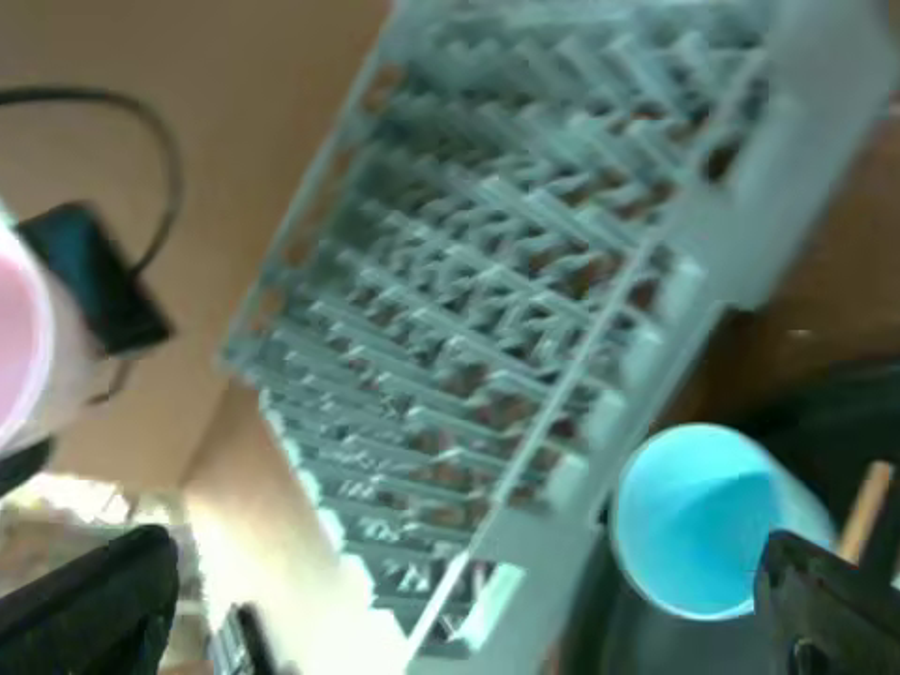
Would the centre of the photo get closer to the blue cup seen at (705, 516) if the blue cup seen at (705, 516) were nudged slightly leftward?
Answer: Yes.
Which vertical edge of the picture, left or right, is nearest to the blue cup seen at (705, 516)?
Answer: Right.
